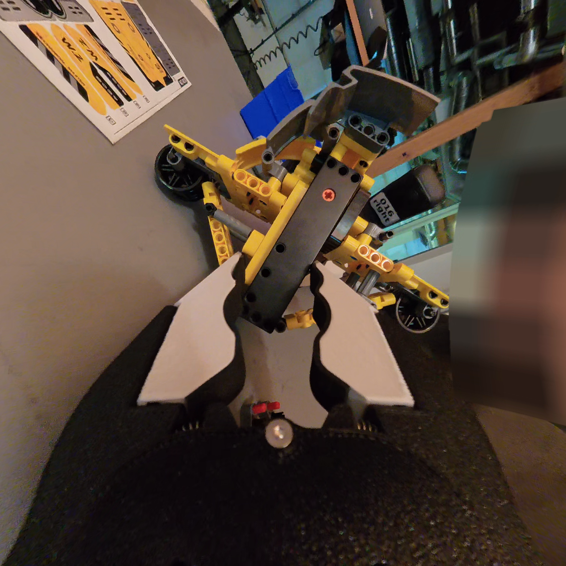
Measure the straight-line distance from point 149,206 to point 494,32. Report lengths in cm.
468.3 centimeters
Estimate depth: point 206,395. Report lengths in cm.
6.5 centimeters
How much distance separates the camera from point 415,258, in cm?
308.0 centimeters
